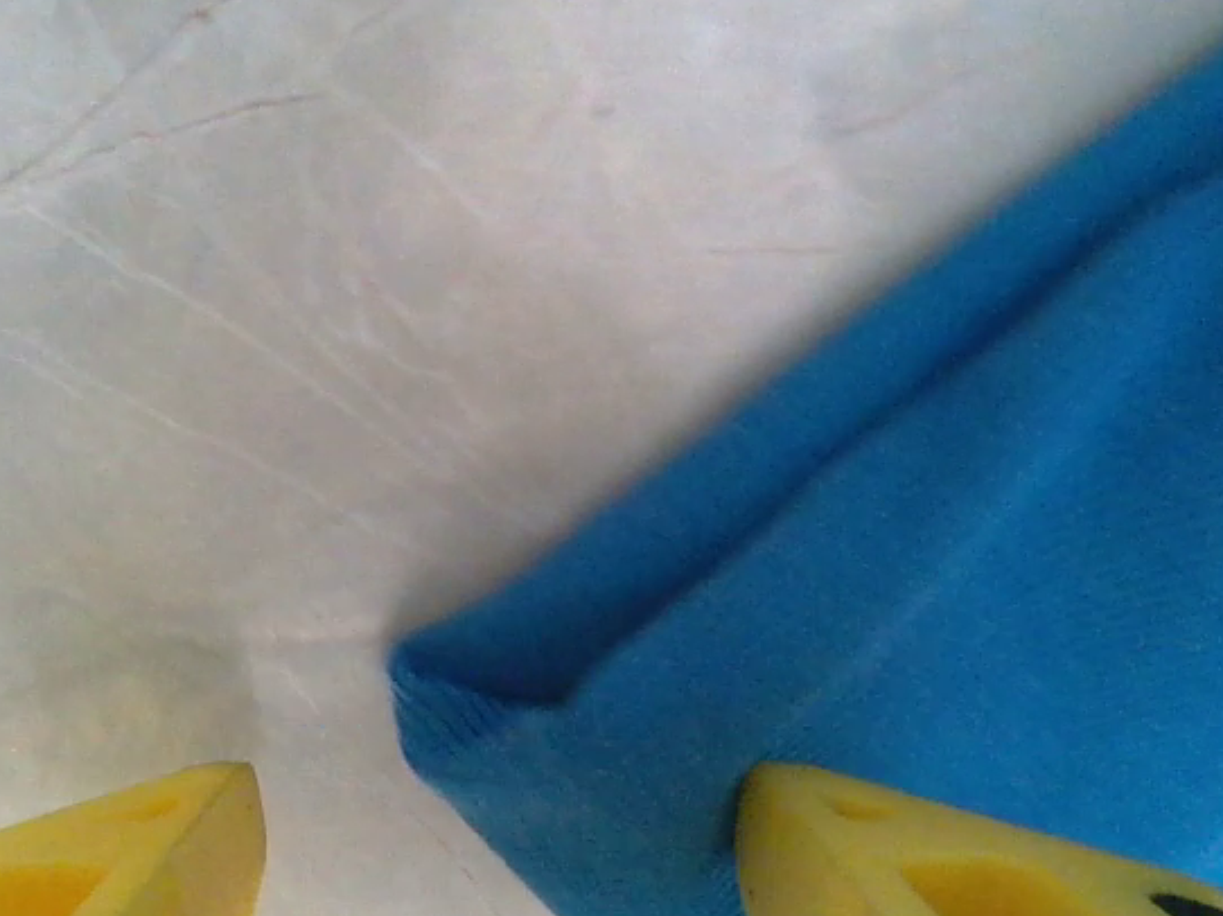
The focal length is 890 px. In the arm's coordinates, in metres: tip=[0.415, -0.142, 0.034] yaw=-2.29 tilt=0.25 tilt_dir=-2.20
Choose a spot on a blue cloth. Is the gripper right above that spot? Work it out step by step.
Blue cloth: at (935, 574)
Going straight down, the gripper lands at: (498, 805)
Error right in the picture ≈ 0.047 m
Error up in the picture ≈ 0.022 m
Picture right, in the arm's axes = (cos(yaw), sin(yaw)) = (cos(-2.29), sin(-2.29)) = (-0.659, -0.752)
Picture up, in the arm's axes = (-sin(yaw), cos(yaw)) = (0.752, -0.659)
Move = error right × picture right + error up × picture up = 0.047 × (-0.659, -0.752) + 0.022 × (0.752, -0.659) = (-0.014, -0.050) m
New position = tip + move = (0.415, -0.142) + (-0.014, -0.050) = (0.401, -0.192) m
Distance to move = √((-0.014)² + (-0.050)²) = 0.052 m
Lined up (within 0.02 m)? 0.052 ≥ 0.02, so no
